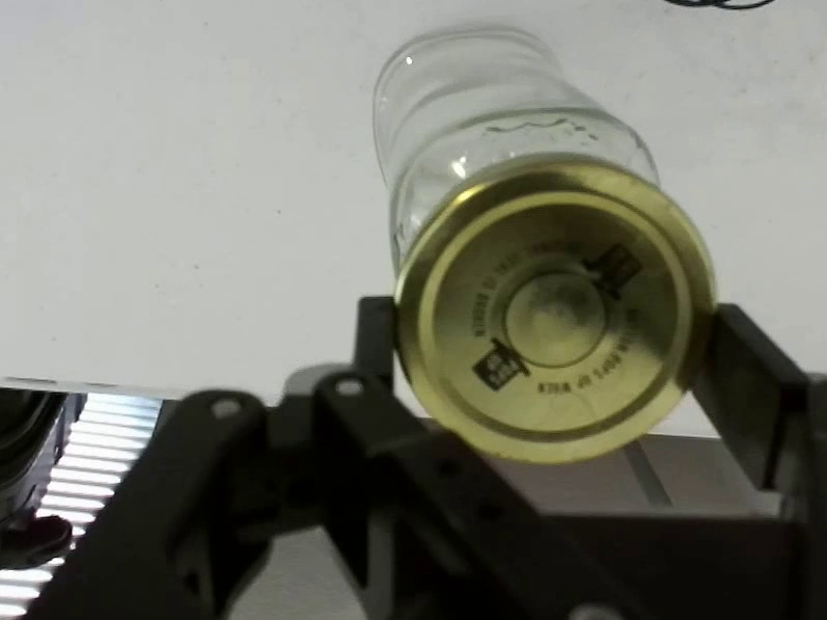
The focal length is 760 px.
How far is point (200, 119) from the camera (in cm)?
34.0
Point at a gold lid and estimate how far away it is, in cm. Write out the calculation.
Location: (555, 279)
Edge pixels: (398, 274), (704, 342)
Span in the image = sqrt((704 - 398)**2 + (342 - 274)**2) = 313 px
True span ~ 6.4 cm
Distance = focal length * true span / span in the image = 760 * 6.4 / 313 = 15.5 cm
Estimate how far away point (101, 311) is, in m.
0.381
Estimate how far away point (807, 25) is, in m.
0.344
